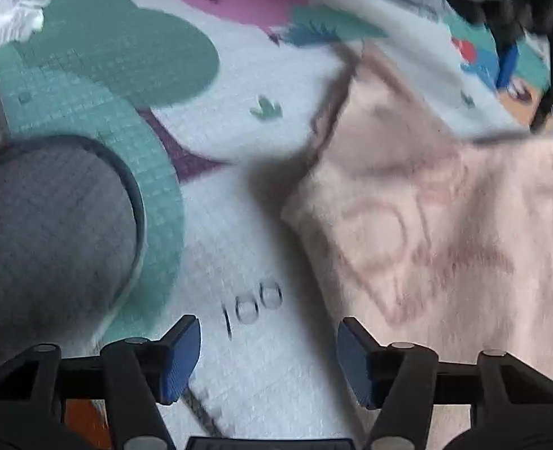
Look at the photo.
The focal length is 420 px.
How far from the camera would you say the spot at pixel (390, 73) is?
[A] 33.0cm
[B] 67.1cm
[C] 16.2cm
A
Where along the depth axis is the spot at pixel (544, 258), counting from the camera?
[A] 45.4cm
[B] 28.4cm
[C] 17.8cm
B
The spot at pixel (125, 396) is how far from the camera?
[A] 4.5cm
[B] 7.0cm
B
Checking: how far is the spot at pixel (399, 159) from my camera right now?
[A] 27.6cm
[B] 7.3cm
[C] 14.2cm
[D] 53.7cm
A
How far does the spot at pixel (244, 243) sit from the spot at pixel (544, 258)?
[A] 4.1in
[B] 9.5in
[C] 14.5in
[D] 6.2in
B
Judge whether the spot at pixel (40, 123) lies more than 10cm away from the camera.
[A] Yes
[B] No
A
